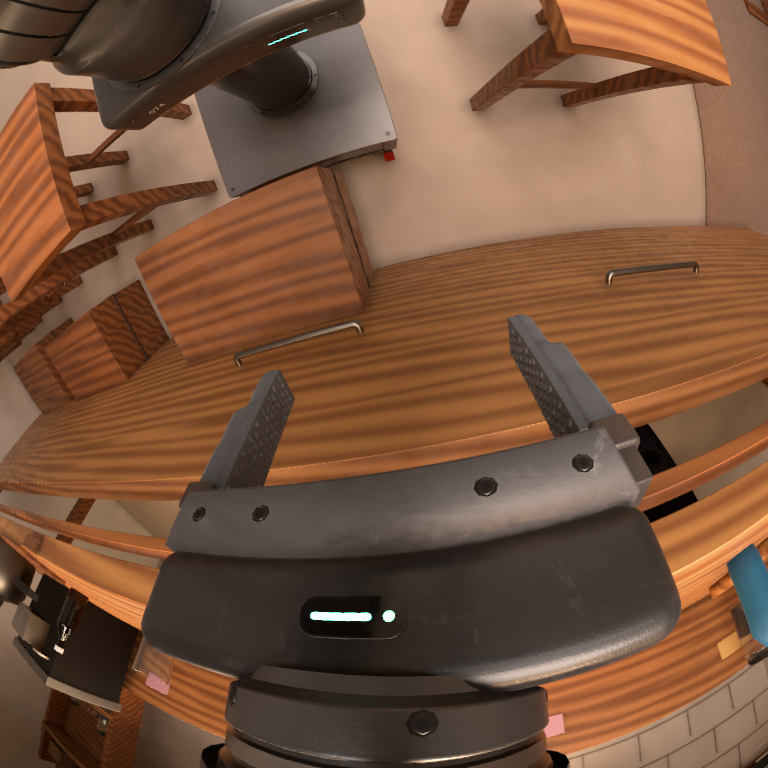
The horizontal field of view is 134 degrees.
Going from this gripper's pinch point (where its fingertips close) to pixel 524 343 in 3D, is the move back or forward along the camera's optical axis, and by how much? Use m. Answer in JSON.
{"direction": "back", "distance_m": 0.034}

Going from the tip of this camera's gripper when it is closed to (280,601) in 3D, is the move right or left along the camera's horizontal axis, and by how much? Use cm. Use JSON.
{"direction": "left", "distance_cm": 2.3}

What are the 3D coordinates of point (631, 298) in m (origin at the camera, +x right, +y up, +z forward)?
(0.508, 0.175, 0.525)

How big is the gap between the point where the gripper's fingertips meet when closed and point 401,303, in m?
0.65

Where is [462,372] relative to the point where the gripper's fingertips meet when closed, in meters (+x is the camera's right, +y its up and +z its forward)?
(0.114, 0.006, 0.330)

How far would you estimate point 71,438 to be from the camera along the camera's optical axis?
762 mm

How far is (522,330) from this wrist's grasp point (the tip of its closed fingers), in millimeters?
61

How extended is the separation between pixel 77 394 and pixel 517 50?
2.26 metres

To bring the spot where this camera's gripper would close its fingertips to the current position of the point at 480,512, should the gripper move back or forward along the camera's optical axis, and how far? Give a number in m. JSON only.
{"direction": "back", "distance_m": 0.098}

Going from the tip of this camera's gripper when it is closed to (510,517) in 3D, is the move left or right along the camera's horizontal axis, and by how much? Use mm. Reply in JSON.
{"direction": "right", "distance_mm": 18}

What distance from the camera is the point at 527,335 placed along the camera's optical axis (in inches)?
4.81

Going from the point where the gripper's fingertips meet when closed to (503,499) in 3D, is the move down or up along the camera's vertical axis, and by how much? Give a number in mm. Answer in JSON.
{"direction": "down", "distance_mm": 33}

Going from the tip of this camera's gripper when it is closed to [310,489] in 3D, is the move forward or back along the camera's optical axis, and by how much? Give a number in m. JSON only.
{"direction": "back", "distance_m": 0.083}

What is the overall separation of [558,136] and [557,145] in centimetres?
3.6

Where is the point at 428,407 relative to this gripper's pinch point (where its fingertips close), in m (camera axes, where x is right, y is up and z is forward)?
(0.056, -0.043, 0.287)

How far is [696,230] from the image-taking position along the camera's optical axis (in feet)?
2.66

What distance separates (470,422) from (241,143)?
0.84 meters

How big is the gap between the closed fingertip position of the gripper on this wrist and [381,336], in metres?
0.51

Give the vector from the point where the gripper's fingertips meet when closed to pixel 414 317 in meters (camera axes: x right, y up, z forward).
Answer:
(0.061, 0.130, 0.534)

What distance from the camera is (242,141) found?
0.62 m
